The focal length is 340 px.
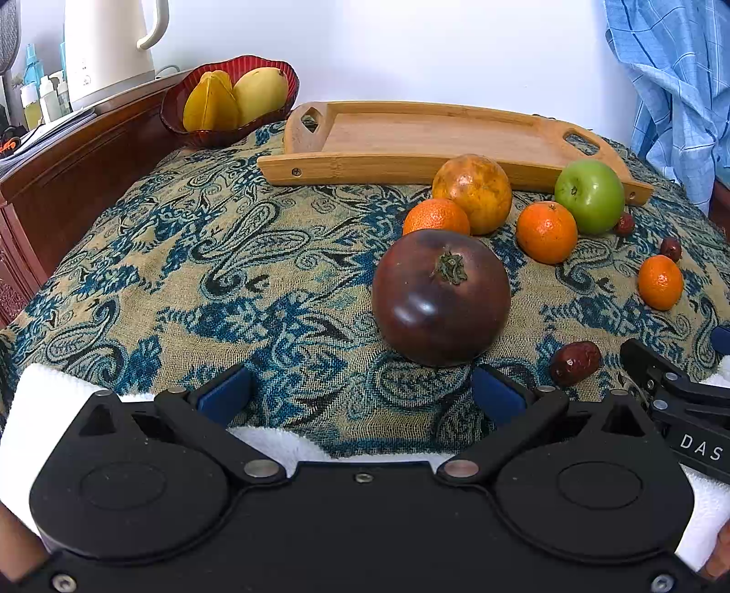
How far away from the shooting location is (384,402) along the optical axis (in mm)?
139

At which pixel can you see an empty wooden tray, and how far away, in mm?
[411,137], 348 mm

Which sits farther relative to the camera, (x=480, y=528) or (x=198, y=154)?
(x=198, y=154)

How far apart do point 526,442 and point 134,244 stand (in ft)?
0.928

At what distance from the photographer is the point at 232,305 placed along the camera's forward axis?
0.179 metres

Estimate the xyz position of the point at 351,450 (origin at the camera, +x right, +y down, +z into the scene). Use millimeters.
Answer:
(-4, 65, 125)

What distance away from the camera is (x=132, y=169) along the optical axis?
40.3cm

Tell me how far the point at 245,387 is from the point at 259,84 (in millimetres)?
410

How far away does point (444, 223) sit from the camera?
17.9cm

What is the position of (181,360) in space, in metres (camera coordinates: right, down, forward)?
(-0.094, 0.037, 0.155)

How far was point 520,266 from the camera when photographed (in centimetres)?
19.3

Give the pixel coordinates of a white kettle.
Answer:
[110,46]

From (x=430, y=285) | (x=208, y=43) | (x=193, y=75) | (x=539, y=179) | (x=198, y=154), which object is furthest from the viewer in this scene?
(x=208, y=43)

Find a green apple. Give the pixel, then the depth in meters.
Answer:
(590, 195), 0.196 meters

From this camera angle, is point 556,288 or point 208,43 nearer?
point 556,288

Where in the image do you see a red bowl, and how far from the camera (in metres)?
(172,106), 0.411 metres

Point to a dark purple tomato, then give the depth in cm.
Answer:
(440, 297), 13.5 cm

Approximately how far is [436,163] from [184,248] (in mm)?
201

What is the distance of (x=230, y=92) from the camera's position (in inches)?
14.40

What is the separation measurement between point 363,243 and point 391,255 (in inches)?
2.24

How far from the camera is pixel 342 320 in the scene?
167 mm

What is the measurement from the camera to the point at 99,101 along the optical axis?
0.341m
